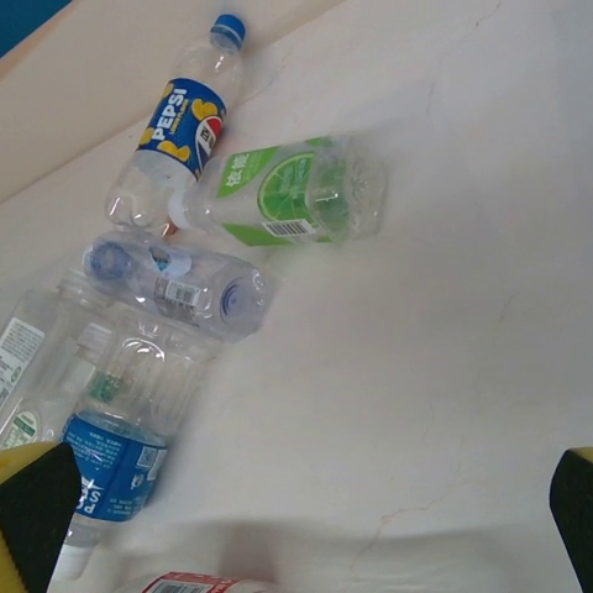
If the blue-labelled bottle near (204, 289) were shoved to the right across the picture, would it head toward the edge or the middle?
the middle
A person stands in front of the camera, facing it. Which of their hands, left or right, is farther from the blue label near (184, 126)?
left
